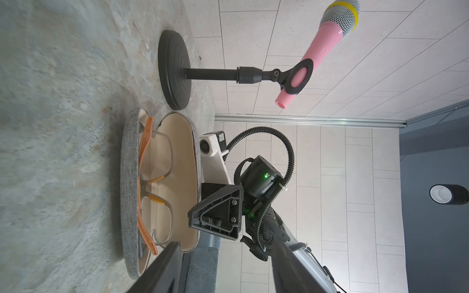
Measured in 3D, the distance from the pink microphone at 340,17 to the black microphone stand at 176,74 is 0.251 metres.
